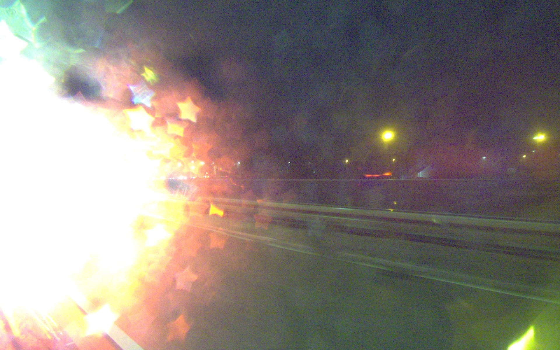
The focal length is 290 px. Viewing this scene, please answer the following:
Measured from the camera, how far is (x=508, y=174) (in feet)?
21.3

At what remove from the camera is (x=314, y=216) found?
6273 millimetres

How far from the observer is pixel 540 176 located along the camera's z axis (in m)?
6.06

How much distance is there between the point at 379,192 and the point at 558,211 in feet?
13.8

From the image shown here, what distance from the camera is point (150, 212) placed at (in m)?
8.45

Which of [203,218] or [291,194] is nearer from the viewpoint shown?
[203,218]

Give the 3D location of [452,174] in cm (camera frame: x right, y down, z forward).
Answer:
(431, 2, 711)

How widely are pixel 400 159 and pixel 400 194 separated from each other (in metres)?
57.8

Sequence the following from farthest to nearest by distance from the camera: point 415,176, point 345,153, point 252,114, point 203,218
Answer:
1. point 345,153
2. point 203,218
3. point 415,176
4. point 252,114

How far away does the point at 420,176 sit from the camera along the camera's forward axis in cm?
763

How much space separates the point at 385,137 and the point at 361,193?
2552 cm

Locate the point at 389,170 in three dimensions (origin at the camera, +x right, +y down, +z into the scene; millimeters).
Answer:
(12507, -374, 31962)

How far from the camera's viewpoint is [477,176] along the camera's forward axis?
22.0 ft

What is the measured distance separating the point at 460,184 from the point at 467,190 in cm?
23

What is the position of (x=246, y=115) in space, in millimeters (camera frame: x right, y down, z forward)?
(-247, -487, 2501)

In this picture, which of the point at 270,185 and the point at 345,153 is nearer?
the point at 270,185

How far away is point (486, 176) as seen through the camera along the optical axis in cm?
660

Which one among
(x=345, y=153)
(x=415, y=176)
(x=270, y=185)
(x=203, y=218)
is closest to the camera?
(x=415, y=176)

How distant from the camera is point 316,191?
9.81 metres

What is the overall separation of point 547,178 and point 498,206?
1.01 meters

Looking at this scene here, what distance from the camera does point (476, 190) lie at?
6.84 meters

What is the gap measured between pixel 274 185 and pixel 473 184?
640 centimetres

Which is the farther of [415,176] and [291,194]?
[291,194]
